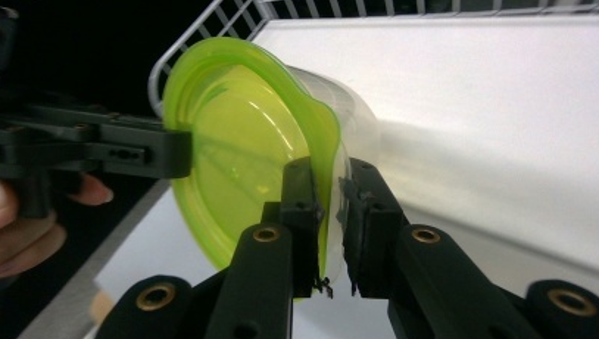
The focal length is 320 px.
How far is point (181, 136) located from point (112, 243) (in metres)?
1.410

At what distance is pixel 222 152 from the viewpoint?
14.8cm

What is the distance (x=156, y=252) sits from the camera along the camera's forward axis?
0.491 m

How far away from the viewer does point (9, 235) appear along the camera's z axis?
16.1 cm

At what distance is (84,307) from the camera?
132.6cm

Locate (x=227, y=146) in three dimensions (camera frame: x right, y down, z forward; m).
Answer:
(-0.033, -0.010, 0.145)

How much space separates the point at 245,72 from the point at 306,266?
3.27 inches

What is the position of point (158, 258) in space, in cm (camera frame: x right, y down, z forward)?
(-21.6, 13.6, 48.3)

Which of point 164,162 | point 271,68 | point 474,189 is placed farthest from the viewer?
point 474,189

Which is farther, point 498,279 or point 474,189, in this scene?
point 474,189

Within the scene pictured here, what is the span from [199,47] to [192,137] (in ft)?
0.152

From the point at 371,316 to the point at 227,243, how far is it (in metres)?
0.219

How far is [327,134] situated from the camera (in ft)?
0.344

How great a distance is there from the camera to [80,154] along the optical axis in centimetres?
13.7

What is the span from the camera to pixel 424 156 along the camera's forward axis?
1.232ft

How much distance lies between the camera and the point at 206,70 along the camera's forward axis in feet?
0.453

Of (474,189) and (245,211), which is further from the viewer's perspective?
(474,189)

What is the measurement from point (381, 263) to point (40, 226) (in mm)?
185

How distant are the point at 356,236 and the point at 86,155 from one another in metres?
0.125

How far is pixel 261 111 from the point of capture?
0.126 m

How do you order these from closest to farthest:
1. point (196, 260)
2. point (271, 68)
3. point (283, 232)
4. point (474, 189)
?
point (283, 232), point (271, 68), point (474, 189), point (196, 260)

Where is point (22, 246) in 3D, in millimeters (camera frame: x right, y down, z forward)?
(-147, 41, 167)
